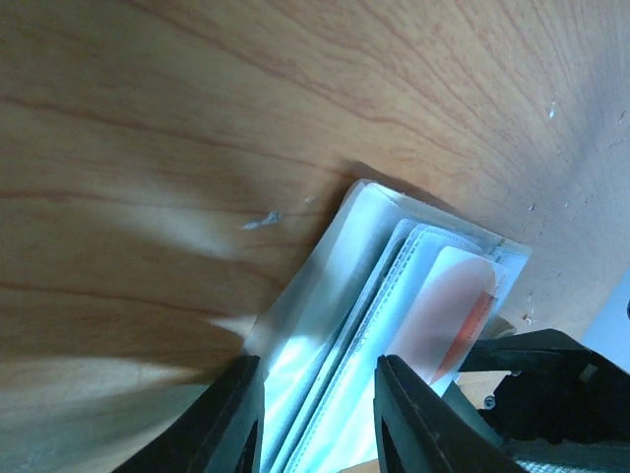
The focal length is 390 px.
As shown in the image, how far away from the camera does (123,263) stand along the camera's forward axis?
63mm

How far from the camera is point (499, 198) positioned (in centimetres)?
15.2

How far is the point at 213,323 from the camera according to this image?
82 mm

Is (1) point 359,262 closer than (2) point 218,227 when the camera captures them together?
No

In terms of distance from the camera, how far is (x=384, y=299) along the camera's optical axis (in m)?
0.099

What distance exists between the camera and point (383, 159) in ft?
0.309

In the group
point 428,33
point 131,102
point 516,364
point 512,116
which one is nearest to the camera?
point 131,102

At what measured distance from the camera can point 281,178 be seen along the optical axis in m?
0.076

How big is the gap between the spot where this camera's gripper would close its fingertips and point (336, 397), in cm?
1.4

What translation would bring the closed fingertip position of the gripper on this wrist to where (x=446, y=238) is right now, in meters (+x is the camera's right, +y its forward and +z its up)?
(0.035, 0.009, 0.034)

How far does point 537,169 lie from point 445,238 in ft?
0.305

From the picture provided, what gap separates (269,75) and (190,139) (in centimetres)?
1.7

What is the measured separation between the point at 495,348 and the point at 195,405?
13.3cm

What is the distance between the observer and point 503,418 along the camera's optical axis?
0.174 metres

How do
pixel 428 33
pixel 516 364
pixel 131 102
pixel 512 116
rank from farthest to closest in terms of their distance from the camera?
pixel 516 364
pixel 512 116
pixel 428 33
pixel 131 102

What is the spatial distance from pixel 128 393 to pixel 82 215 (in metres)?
0.039

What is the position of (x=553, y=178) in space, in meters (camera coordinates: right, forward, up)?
(0.117, 0.185, 0.028)

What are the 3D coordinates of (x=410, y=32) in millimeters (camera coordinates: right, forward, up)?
(21, 81, 44)

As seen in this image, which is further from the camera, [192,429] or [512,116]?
[512,116]

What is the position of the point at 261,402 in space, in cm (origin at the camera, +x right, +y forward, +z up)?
(-1.2, 9.2, -4.0)

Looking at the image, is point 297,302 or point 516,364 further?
point 516,364

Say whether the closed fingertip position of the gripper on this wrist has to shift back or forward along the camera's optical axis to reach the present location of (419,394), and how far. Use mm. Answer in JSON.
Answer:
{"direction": "back", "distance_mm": 24}

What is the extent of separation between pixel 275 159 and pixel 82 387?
0.054 m

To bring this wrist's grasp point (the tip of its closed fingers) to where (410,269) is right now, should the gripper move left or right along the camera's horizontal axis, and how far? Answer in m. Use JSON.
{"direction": "right", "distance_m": 0.024}

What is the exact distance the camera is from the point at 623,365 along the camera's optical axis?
2.137ft

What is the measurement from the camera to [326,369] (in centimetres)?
10.1

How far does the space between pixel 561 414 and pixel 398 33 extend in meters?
0.180
